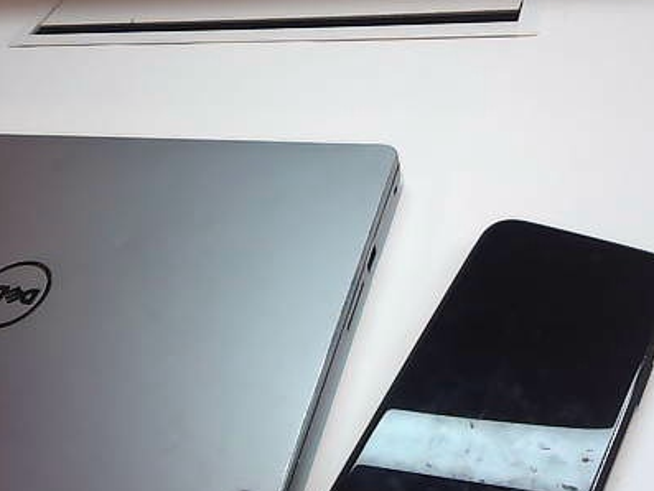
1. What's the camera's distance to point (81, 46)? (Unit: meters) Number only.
0.560
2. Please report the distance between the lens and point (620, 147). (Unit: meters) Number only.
0.362
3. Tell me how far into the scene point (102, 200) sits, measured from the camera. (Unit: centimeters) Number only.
39.0
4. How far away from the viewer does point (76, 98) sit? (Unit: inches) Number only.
20.0
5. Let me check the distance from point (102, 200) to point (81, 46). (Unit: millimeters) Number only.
221
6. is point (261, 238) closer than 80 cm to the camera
yes
